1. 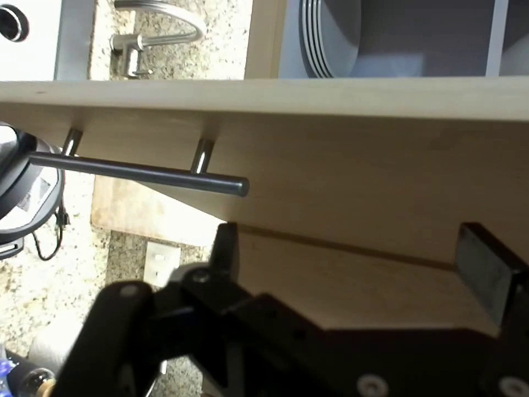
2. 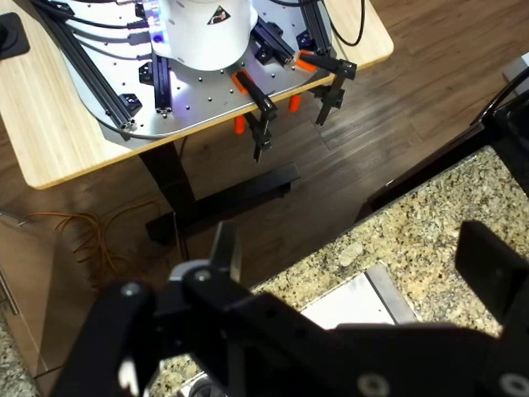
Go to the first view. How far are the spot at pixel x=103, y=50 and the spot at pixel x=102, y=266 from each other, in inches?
About 23.5 in

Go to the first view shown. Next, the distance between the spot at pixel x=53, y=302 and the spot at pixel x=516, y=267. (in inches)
About 45.1 in

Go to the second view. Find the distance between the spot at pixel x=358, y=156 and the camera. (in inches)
About 71.5 in

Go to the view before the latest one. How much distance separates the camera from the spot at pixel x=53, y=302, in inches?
About 41.5 in

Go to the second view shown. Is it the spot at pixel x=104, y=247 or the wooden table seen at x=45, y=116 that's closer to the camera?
The wooden table seen at x=45, y=116

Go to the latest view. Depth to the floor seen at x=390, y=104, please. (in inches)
About 74.4 in

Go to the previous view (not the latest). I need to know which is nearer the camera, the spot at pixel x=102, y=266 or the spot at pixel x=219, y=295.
The spot at pixel x=219, y=295

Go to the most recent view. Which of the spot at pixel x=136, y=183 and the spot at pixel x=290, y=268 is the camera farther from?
The spot at pixel x=136, y=183

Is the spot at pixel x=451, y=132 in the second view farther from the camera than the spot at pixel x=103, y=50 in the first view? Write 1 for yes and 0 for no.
1

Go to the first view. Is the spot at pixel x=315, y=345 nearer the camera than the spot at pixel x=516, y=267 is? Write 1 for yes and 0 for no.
1

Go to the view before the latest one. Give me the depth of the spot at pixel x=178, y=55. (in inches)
About 42.6 in

